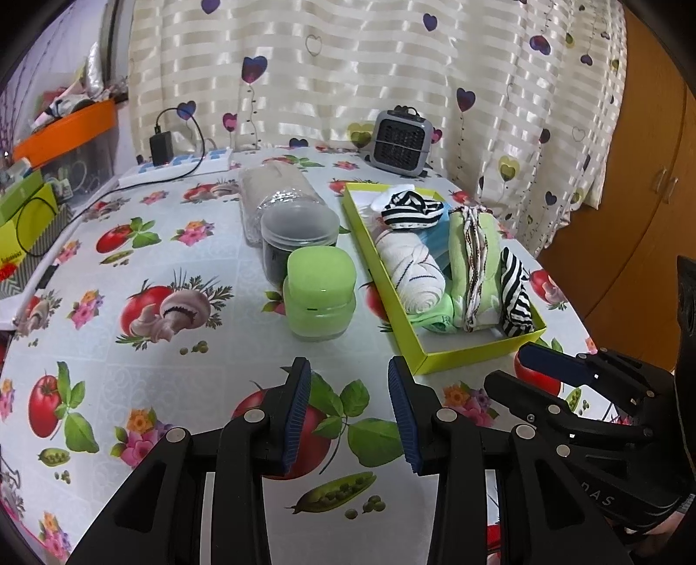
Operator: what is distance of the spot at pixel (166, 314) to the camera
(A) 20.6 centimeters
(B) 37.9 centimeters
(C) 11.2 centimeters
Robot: (A) 20.6 centimeters
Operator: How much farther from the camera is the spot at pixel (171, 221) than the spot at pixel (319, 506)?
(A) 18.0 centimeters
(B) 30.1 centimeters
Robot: (A) 18.0 centimeters
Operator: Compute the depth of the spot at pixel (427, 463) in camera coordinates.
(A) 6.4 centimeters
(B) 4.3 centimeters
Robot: (A) 6.4 centimeters
